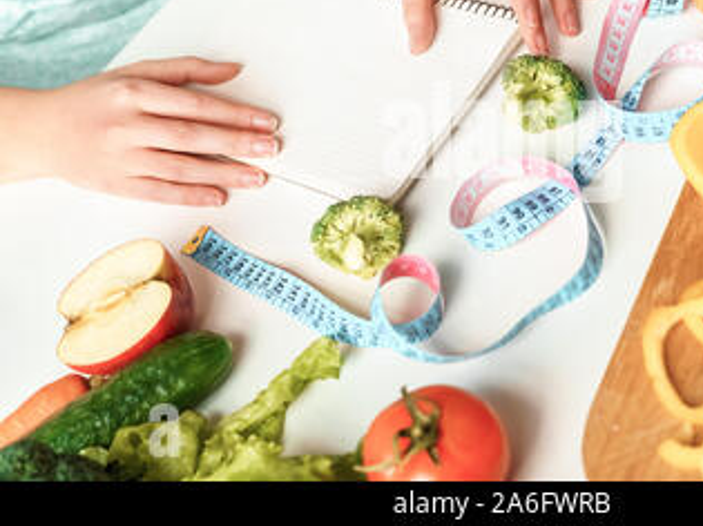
point-to-point distance the surface at (237, 232)–the green leafy vegetable @ (235, 437):
13.9 centimeters.
the blue measuring tape @ (418, 266) depth:
82.0 centimeters.
camera range to the green leafy vegetable @ (235, 437):
77.0 centimeters.
measured distance the blue measuring tape @ (418, 266) to the cucumber @ (141, 393):
16.1 centimeters.
